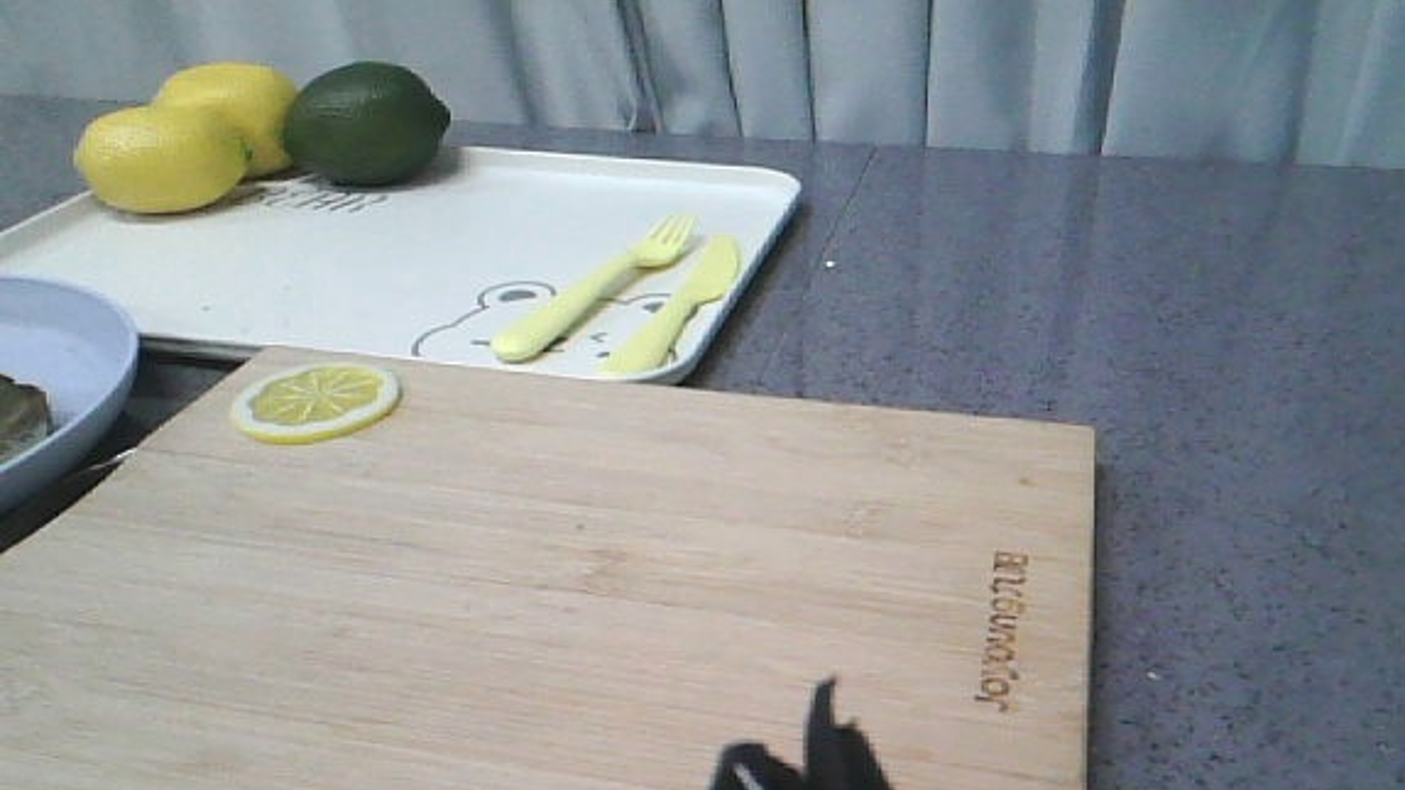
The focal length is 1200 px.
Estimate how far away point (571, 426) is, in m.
0.436
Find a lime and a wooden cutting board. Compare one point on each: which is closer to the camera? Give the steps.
Lime: at (368, 123), depth ≈ 65.7 cm
Wooden cutting board: at (409, 676), depth ≈ 32.5 cm
Compare the depths: 32.5 < 65.7
Closer to the camera: wooden cutting board
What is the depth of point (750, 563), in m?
0.365
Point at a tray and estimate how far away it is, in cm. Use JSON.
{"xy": [417, 270], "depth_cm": 59.2}
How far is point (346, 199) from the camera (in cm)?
67.5
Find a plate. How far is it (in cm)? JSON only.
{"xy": [67, 343], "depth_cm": 50.0}
